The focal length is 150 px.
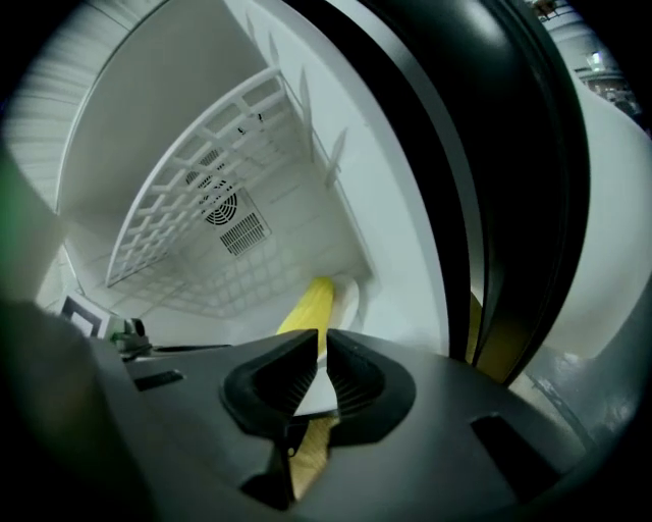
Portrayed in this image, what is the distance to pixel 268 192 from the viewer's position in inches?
9.56

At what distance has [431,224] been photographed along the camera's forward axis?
0.202 feet

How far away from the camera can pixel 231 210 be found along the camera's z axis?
9.61 inches

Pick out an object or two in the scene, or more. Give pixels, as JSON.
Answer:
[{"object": "black door seal", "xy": [498, 172]}, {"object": "corn", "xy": [307, 305]}]

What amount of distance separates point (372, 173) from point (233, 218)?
268mm

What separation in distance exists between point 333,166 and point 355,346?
0.417ft

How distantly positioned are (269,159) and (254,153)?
0.112 ft

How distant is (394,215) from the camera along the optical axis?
7.1 centimetres

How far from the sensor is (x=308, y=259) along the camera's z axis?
0.936 ft

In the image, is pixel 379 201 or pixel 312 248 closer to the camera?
pixel 379 201

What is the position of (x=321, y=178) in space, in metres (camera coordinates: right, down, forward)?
(-0.008, -0.127, 0.231)

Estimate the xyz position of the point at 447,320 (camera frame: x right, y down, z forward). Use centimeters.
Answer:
(8.1, 4.2, 8.3)

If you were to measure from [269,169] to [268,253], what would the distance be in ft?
0.488

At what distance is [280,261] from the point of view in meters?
0.287

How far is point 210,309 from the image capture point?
0.297m

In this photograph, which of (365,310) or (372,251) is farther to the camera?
(365,310)

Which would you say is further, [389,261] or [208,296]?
[208,296]

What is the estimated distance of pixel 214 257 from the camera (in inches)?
10.87
